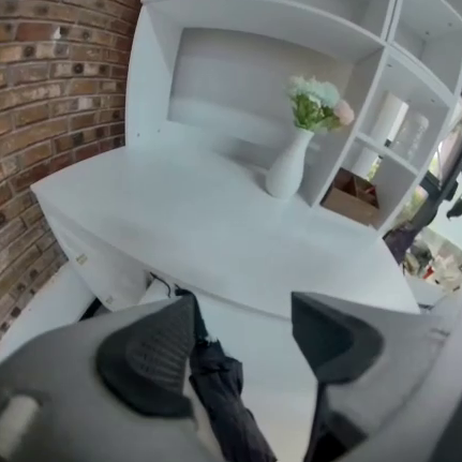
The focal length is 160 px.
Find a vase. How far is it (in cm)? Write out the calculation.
Pixel: (282, 181)
Edge pixels: (276, 158), (304, 168)
Size in pixels = sqrt((304 - 276)^2 + (168 - 158)^2) = 30 px
Real size ≈ 8.1 cm
Depth = focal length * real size / size in pixels = 160 * 8.1 / 30 = 43.2 cm
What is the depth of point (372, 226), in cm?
46.9
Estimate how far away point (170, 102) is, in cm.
62.4
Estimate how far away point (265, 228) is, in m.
0.33
